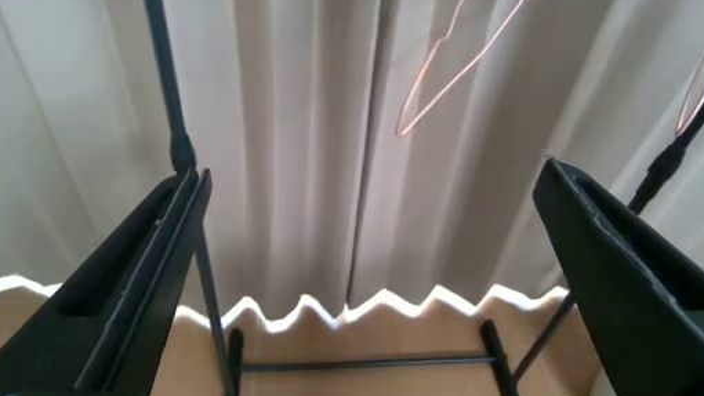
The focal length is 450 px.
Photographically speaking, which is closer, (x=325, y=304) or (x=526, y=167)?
(x=526, y=167)

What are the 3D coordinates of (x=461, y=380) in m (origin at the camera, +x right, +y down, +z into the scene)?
(0.310, 0.518, 1.289)

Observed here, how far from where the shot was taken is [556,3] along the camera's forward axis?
31.76 inches

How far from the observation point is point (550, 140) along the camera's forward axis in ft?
3.232

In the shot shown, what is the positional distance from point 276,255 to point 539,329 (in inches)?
34.48

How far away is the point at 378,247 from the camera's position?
121.8cm

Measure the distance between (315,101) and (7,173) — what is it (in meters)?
0.714

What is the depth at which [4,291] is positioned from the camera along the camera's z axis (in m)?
1.301

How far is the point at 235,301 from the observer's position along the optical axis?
1.356 metres

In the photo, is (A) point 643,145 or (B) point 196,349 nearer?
(A) point 643,145

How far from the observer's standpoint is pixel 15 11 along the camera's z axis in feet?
2.374

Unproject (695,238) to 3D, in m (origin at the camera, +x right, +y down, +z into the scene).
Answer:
(1.003, 0.117, 1.342)

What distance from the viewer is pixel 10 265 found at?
1200 mm

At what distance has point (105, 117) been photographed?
875 millimetres

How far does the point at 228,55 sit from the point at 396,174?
45.0 centimetres

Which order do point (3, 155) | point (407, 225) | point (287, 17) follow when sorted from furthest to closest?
1. point (407, 225)
2. point (3, 155)
3. point (287, 17)

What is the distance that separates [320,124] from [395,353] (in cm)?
76.0

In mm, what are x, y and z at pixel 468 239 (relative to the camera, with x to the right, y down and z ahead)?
(326, 116, 1284)

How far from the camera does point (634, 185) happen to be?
114.7cm

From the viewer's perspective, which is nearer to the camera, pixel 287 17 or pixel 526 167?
pixel 287 17

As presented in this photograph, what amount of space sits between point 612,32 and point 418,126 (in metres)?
0.388

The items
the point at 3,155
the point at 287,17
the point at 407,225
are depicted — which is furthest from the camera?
the point at 407,225

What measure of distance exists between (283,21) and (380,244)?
0.650 metres
